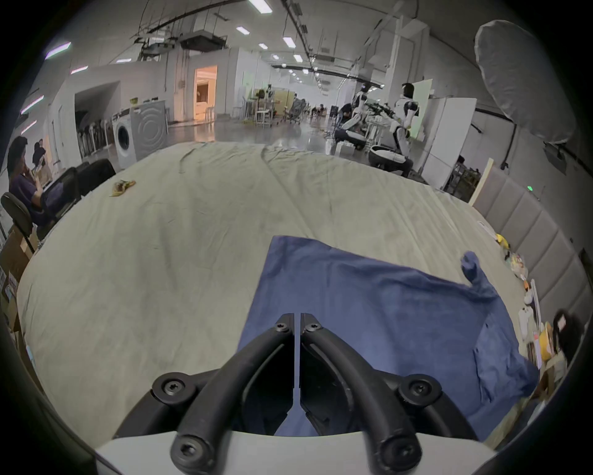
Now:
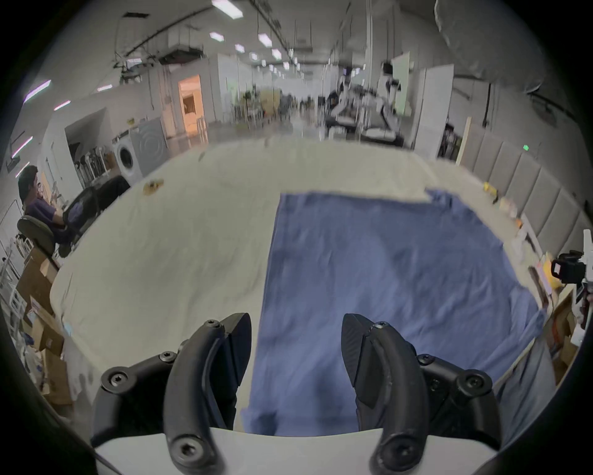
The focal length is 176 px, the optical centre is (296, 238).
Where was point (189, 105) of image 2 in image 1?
[202, 93]
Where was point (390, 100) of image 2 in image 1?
[406, 124]
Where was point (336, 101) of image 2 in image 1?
[349, 115]
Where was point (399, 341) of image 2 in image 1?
on the gripper
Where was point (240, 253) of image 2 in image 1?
[189, 345]
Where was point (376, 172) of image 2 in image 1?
[397, 210]
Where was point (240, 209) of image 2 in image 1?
[204, 253]
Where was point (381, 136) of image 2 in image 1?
[390, 157]
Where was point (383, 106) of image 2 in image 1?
[397, 128]
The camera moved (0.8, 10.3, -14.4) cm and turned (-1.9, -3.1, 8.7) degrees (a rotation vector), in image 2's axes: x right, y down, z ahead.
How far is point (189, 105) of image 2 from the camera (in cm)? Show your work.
Same point in image 1: (202, 93)
Lens distortion: too large to triangulate
Estimated depth ≈ 448.8 cm
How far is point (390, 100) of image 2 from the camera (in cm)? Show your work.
Same point in image 1: (406, 124)
Lens distortion: too large to triangulate
Estimated depth ≈ 181.7 cm
